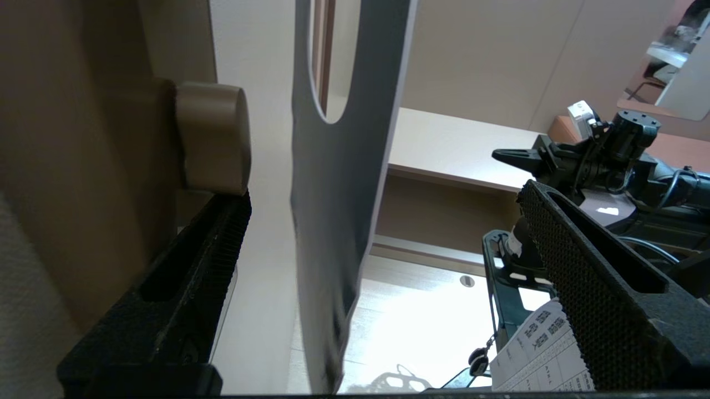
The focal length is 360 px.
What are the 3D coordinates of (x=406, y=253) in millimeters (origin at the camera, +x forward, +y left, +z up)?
(1398, -189, -195)

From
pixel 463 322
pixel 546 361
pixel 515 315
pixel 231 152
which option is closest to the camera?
pixel 231 152

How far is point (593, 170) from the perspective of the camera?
510mm

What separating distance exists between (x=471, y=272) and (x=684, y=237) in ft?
2.992

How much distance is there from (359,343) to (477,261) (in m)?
0.584

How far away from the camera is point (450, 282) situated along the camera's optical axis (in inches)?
53.95

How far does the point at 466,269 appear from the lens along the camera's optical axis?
4.599 ft

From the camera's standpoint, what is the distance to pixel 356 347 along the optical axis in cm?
108.1

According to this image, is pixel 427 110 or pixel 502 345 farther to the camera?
pixel 427 110

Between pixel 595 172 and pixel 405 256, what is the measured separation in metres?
0.941

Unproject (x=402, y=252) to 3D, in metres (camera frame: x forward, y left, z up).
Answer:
(1.397, -0.176, -0.190)

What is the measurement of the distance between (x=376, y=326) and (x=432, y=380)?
22.7 cm

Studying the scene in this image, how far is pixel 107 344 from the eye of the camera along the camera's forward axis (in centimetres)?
6.5

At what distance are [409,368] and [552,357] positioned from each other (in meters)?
0.743

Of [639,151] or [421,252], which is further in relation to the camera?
[421,252]

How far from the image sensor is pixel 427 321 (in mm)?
1209

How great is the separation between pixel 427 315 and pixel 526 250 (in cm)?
67.1

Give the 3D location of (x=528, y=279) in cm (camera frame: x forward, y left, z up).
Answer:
(64.8, -31.0, -13.7)

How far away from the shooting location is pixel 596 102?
128.9 centimetres

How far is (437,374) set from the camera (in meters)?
1.073

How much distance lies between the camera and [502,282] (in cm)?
63.5

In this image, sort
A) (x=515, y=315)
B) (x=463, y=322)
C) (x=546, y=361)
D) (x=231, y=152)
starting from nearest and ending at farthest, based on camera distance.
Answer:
(x=231, y=152) < (x=546, y=361) < (x=515, y=315) < (x=463, y=322)
